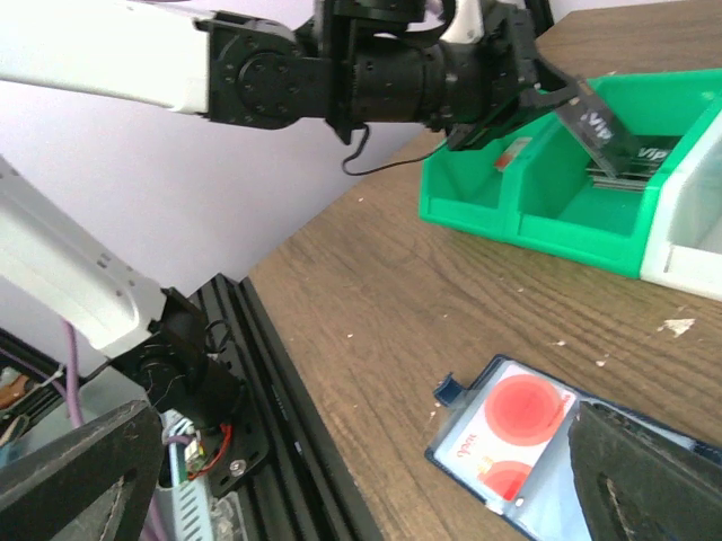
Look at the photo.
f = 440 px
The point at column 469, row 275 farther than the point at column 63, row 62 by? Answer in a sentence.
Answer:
It's 19.4 cm farther away.
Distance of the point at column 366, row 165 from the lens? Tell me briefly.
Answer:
77.4 cm from the camera.
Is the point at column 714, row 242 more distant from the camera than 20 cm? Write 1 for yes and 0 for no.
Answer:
1
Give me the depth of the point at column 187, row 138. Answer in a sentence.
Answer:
I'd say 63.8 cm.
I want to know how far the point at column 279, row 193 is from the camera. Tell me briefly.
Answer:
Maybe 73.1 cm.
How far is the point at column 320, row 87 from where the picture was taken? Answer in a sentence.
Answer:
It's 27.2 cm away.
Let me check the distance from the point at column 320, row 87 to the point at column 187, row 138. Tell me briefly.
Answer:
About 43.8 cm.
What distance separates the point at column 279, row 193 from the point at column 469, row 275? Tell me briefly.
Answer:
Approximately 39.9 cm.
